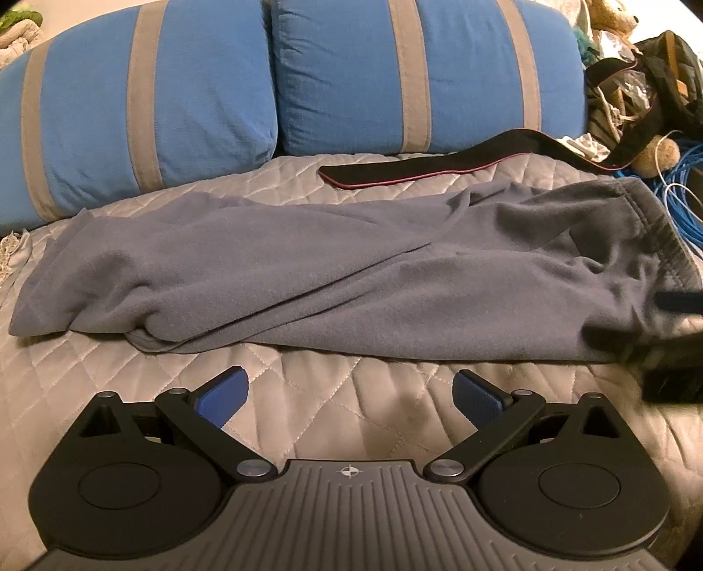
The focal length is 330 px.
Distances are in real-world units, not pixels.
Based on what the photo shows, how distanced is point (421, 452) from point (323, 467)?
0.106 m

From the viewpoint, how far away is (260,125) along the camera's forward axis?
15.71 inches

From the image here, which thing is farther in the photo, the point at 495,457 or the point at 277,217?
the point at 277,217

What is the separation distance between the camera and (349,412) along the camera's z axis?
0.166 metres

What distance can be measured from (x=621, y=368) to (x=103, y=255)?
0.378 meters

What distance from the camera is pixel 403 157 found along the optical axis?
1.489 feet

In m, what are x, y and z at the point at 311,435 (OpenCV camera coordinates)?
(-0.019, 0.070, 0.155)

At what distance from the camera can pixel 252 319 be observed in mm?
194

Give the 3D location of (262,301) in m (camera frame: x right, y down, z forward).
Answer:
(-0.051, 0.002, 0.191)

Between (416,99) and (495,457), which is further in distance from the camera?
(416,99)

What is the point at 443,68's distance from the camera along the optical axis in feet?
1.281

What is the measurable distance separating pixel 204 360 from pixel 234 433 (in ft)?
0.187

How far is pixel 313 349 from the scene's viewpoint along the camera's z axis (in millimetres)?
198

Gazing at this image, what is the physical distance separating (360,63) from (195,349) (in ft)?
1.389

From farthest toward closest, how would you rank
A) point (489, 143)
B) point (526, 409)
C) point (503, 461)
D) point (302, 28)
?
point (489, 143)
point (302, 28)
point (526, 409)
point (503, 461)

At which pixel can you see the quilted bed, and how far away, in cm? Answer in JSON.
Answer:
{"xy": [334, 395], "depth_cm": 17.4}

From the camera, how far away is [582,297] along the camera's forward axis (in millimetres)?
201

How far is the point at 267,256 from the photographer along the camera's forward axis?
21.8 centimetres

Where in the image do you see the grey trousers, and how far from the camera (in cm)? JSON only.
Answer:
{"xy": [334, 268], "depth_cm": 20.8}
